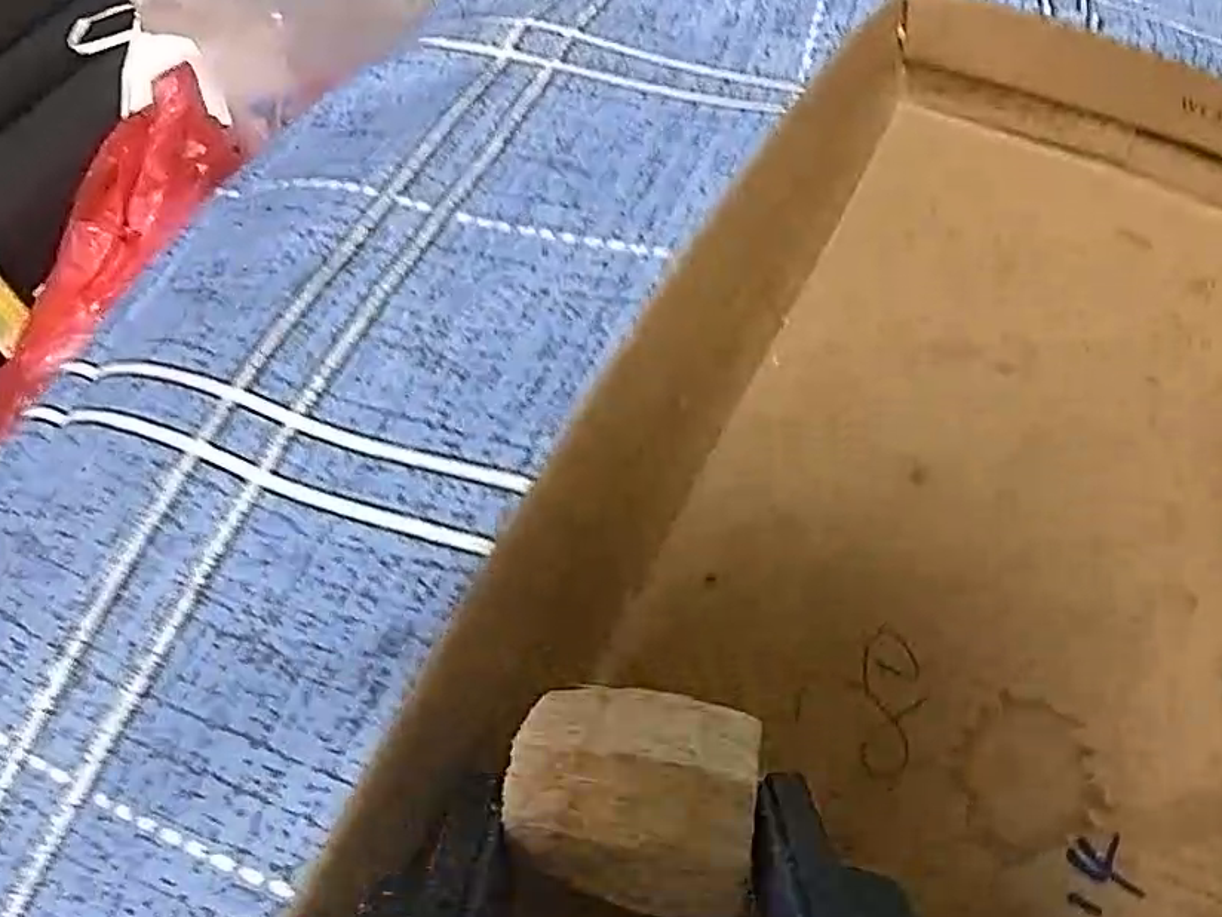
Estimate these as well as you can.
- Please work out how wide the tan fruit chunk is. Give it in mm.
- ~30 mm
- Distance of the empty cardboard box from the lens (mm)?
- ~170 mm
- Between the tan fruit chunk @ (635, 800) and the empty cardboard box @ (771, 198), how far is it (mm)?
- ~123 mm
